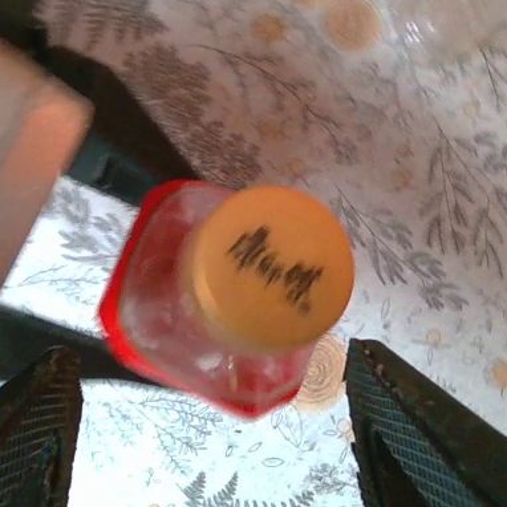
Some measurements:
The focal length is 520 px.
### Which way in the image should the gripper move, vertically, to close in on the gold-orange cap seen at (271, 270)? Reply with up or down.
up

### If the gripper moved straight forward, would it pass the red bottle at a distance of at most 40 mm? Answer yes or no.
yes

